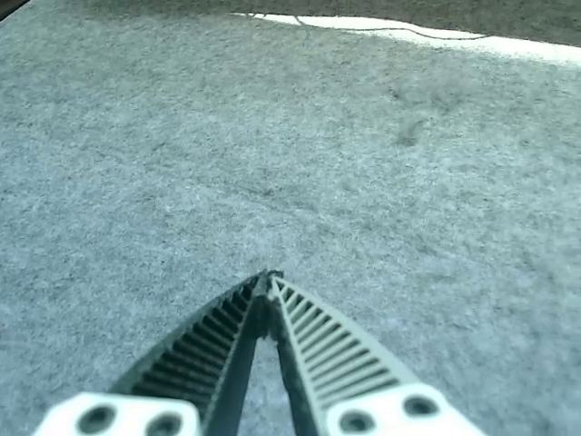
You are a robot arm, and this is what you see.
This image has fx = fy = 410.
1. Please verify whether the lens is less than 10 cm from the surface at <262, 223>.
no
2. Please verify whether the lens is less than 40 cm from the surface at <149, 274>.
yes
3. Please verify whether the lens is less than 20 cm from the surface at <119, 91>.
no
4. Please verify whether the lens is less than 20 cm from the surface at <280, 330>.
yes
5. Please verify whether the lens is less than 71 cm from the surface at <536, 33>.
yes
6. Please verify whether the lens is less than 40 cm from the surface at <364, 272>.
yes
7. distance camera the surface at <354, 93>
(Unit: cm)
approximately 29.1 cm
